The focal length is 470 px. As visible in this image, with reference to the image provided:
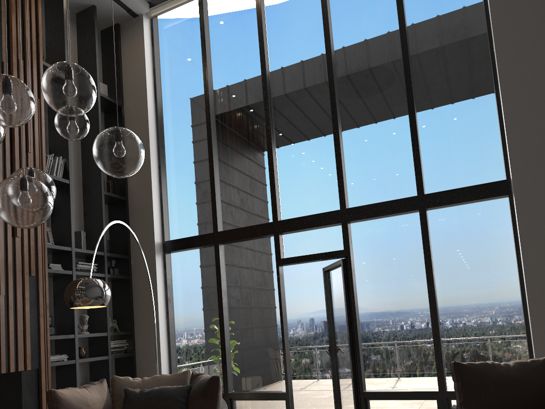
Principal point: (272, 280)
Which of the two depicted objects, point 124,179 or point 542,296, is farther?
point 124,179

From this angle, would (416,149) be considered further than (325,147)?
No

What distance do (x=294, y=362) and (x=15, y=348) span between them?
6779 mm

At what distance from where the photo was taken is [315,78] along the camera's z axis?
5662 mm

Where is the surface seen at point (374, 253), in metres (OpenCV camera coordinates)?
(1.15, -0.31, 5.23)

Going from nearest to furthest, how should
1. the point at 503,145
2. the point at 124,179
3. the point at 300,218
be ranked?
1. the point at 503,145
2. the point at 300,218
3. the point at 124,179

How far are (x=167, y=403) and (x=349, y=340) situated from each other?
7.19 ft

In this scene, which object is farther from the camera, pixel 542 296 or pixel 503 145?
pixel 503 145

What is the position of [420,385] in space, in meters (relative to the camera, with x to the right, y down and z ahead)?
(1.57, 1.11, 4.95)

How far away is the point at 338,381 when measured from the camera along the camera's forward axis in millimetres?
5933

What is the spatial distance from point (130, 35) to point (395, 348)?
561 cm

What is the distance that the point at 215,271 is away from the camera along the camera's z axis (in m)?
5.99

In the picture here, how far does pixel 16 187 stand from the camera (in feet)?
6.54

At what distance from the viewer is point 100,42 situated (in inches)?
268

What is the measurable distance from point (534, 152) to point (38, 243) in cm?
502

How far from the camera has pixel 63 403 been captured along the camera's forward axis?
12.2 feet

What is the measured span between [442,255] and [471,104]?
1.61 metres

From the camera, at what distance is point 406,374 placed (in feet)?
16.4

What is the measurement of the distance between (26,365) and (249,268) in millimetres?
2690

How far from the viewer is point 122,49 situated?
21.9ft

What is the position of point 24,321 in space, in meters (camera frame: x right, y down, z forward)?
(-2.49, 0.41, 4.68)

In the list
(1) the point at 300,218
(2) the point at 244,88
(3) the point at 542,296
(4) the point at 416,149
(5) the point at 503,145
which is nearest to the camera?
(3) the point at 542,296

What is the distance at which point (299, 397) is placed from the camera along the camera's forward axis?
26.3 feet
